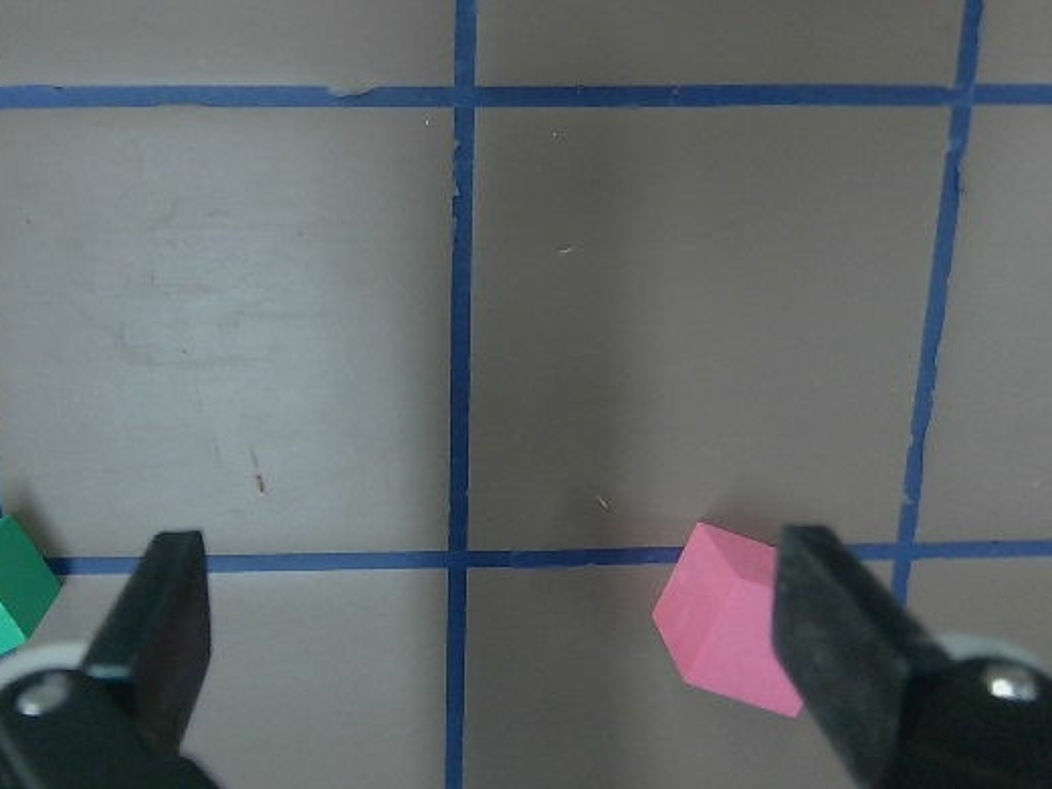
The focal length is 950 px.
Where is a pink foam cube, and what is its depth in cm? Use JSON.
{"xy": [713, 614], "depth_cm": 44.7}
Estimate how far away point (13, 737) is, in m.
0.092
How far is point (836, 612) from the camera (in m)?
0.122
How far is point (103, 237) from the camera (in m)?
0.454
